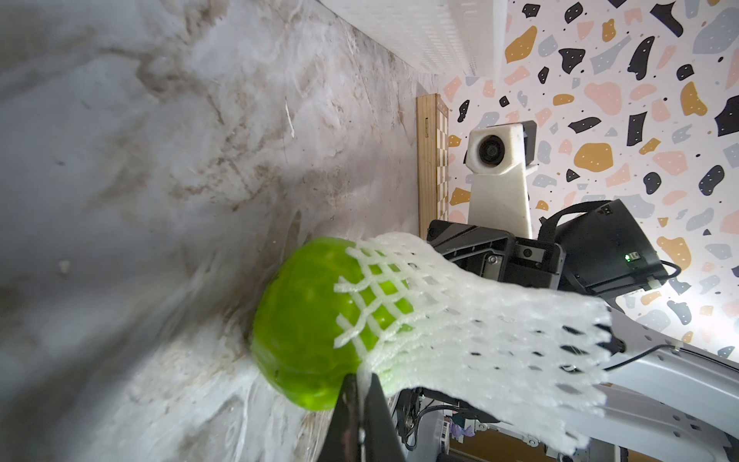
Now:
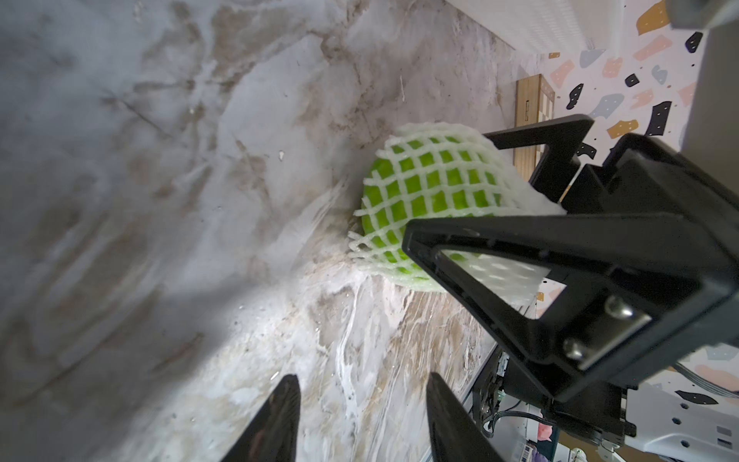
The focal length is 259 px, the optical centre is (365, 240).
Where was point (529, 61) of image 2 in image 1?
[425, 77]
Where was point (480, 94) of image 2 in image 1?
[383, 115]
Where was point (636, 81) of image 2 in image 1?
[507, 102]
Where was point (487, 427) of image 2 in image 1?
[412, 439]
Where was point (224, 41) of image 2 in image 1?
out of view
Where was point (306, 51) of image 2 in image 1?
[103, 83]
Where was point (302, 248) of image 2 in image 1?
[137, 390]
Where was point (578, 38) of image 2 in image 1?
[466, 68]
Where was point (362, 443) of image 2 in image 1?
out of view
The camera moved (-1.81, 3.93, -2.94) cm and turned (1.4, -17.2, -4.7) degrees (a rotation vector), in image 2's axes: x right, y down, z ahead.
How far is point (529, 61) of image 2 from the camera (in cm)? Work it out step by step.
Same point in image 1: (425, 77)
Lens distortion: small, but non-square pixels can throw off triangulation
Depth by eye ~ 41.7 cm
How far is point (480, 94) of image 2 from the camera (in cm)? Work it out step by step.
Same point in image 1: (383, 115)
Lens distortion: small, but non-square pixels can throw off triangulation
Depth by eye ~ 28.3 cm
